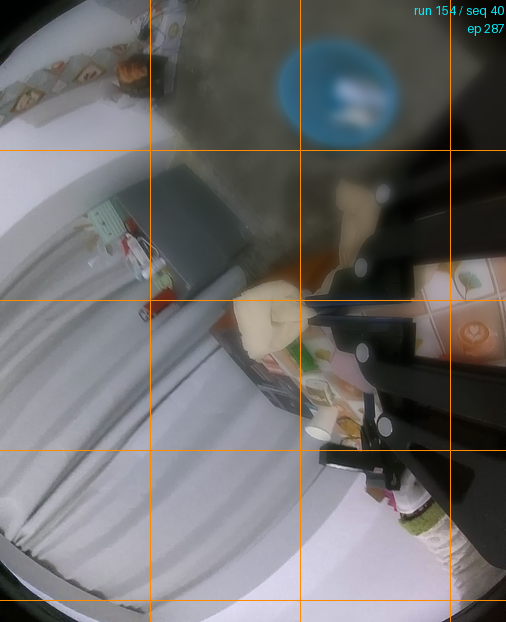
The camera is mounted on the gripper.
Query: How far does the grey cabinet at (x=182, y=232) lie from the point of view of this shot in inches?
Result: 35.8
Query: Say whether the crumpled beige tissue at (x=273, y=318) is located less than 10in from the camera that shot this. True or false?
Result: true
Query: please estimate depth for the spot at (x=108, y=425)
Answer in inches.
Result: 32.1
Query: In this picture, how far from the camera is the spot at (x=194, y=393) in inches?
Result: 40.0
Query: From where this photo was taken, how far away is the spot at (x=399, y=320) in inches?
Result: 2.5
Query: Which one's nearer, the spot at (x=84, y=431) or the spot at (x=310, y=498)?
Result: spot at (x=84, y=431)
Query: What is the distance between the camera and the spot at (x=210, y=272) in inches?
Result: 36.6
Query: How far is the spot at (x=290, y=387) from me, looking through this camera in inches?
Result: 32.9
